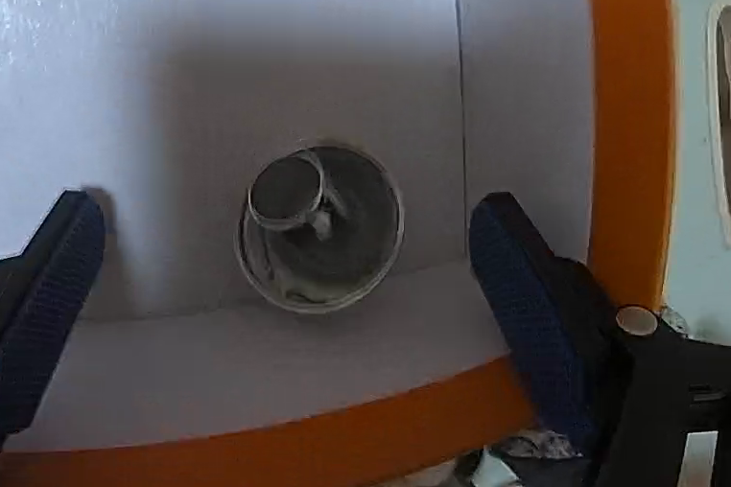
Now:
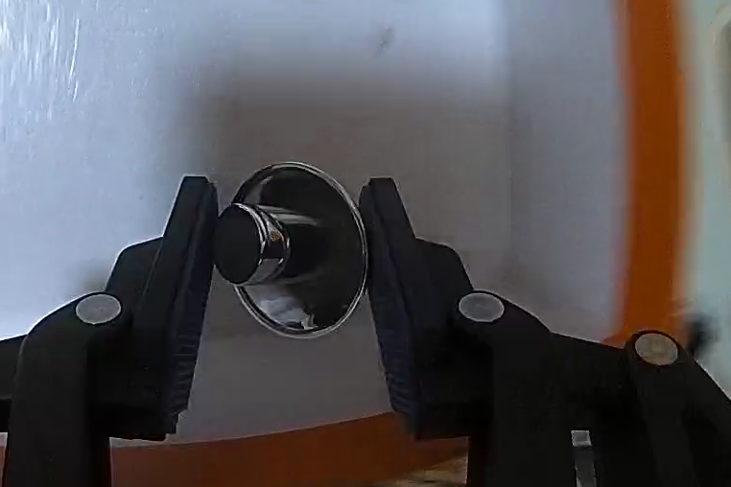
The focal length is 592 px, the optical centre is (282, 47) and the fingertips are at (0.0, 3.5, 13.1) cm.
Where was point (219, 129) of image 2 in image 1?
[151, 95]
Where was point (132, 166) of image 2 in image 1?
[62, 137]
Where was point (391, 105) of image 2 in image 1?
[339, 69]
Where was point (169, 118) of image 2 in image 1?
[100, 83]
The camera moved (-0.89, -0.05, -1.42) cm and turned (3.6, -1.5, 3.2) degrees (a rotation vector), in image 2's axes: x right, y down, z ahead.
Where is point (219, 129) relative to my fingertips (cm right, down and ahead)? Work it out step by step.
In image 1: (151, 95)
Lens distortion: small
Without the rotation = (151, 95) rotated by (-3.6, 1.5, -3.2) degrees = (170, 139)
Disparity in x = 170 - 219 = -49 px
Pixels from centre = 170 - 282 = -112 px
Depth = (focal length × move right - pixels from centre × move ahead) / disparity = (592 × (-0.89) - (-112) × (-1.42)) / (-49) = (-526.88 - 159.04) / (-49) = -685.92 / (-49) = 14.0 cm
Right of the camera = (x - centre x) × depth / focal length = (219 - 282) × 14.0 / 592 = -1.5 cm
Down from the camera = (y - centre y) × depth / focal length = (129 - 47) × 14.0 / 592 = 1.9 cm
Offset = (right, down, depth) - fingertips = (-1.5, 1.9, 14.0) - (0.0, 3.5, 13.1) = (-1.5, -1.6, 0.9) cm
Between the fingers? maybe
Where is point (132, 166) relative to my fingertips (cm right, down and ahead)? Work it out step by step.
In image 1: (62, 137)
Lens distortion: too large to triangulate
Estimated depth ≈ 14.0 cm
Right of the camera ≈ -3.7 cm
Down from the camera ≈ 2.9 cm
Offset = (right, down, depth) - fingertips = (-3.7, 2.9, 14.0) - (0.0, 3.5, 13.1) = (-3.7, -0.6, 0.9) cm
Between the fingers? maybe
